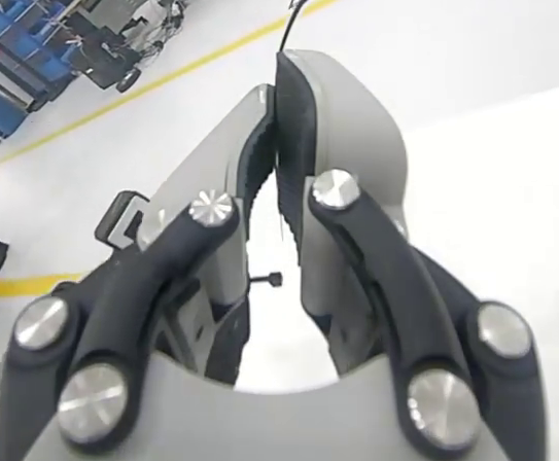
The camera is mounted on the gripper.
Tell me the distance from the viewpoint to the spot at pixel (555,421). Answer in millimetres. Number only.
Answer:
315
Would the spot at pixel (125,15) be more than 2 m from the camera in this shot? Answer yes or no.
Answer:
Yes
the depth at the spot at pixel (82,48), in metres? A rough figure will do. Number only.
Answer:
3.55
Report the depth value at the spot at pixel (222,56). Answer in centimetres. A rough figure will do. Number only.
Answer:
271
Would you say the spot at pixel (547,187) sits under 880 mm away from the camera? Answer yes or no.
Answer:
Yes
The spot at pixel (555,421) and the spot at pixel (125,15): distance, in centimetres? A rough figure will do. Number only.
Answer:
418
